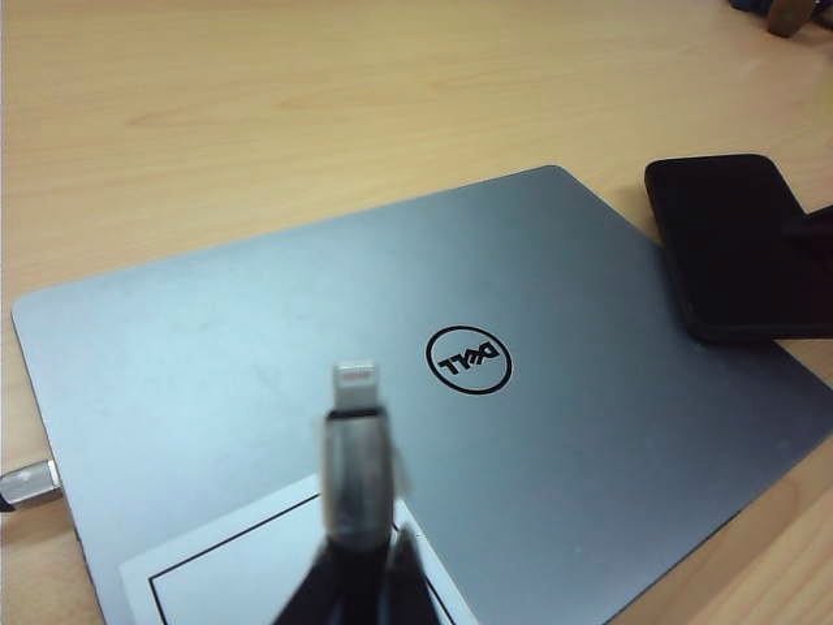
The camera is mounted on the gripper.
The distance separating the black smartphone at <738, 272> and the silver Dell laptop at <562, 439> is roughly 16 centimeters.
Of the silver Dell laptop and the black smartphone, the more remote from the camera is the black smartphone.
